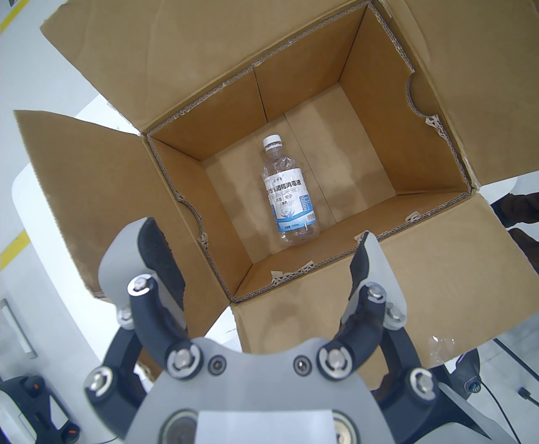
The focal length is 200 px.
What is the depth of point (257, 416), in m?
0.047
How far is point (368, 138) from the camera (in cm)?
34.8
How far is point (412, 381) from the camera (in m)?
0.062
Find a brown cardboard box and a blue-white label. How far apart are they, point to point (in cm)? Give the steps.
Brown cardboard box: pixel (399, 105), depth ≈ 24.0 cm
Blue-white label: pixel (289, 198), depth ≈ 30.9 cm
Gap in the image plane ≈ 17.0 cm
Depth gap = 30.9 − 24.0 = 6.9 cm
Total distance = √(gap in the image plane² + depth gap²) = √(17.0² + 6.9²) = 18.3 cm
